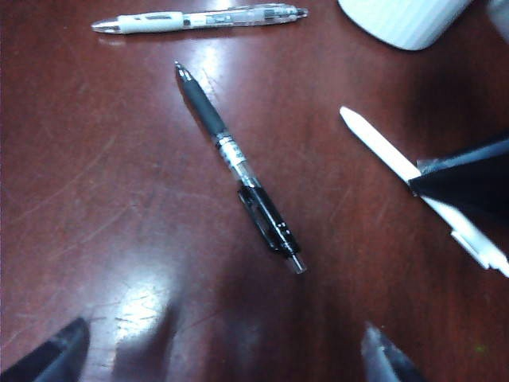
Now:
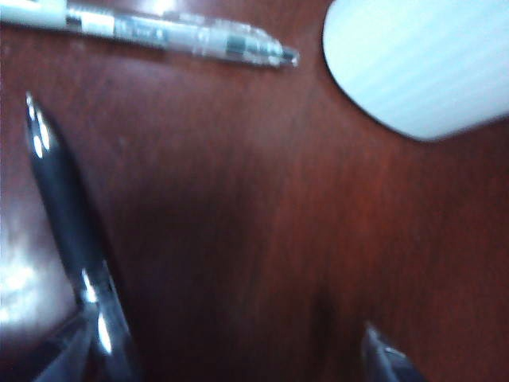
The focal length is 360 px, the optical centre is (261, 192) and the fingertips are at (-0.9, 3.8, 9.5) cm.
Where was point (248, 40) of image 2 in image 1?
[275, 9]
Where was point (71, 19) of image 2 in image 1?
[185, 21]
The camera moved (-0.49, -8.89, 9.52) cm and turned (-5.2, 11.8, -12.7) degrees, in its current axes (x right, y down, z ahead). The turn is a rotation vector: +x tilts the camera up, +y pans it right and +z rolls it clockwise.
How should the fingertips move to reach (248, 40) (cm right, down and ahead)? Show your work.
Match in image 1: (275, 9)
Lens distortion: small
With the camera's turn undone = (275, 9) rotated by (5.2, -11.8, 12.7) degrees = (246, -35)
Disparity in y = -35 - 40 = -75 px
Pixels from centre = -35 - 192 = -227 px
Depth = (focal length * move down - pixels from centre * move ahead) / disparity = (360 * (-8.89) - (-227) * 9.52) / (-75) = (-3200.4 - (-2161.04)) / (-75) = -1039.36 / (-75) = 13.9 cm
Right of the camera = (x - centre x) * depth / focal length = (248 - 261) * 13.9 / 360 = -0.5 cm
Down from the camera = (y - centre y) * depth / focal length = (40 - 192) * 13.9 / 360 = -5.9 cm
Offset = (right, down, depth) - fingertips = (-0.5, -5.9, 13.9) - (-0.9, 3.8, 9.5) = (0.4, -9.7, 4.4) cm
Between the fingers? no
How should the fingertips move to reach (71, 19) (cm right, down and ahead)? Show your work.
Match in image 1: (185, 21)
Lens distortion: small
With the camera's turn undone = (185, 21) rotated by (5.2, -11.8, 12.7) degrees = (146, -55)
Disparity in x = 146 - 71 = 75 px
Pixels from centre = 146 - 261 = -115 px
Depth = (focal length * move right - pixels from centre * move ahead) / disparity = (360 * (-0.49) - (-115) * 9.52) / 75 = (-176.4 - (-1094.8)) / 75 = 918.4 / 75 = 12.2 cm
Right of the camera = (x - centre x) * depth / focal length = (71 - 261) * 12.2 / 360 = -6.4 cm
Down from the camera = (y - centre y) * depth / focal length = (19 - 192) * 12.2 / 360 = -5.9 cm
Offset = (right, down, depth) - fingertips = (-6.4, -5.9, 12.2) - (-0.9, 3.8, 9.5) = (-5.5, -9.7, 2.7) cm
Between the fingers? no
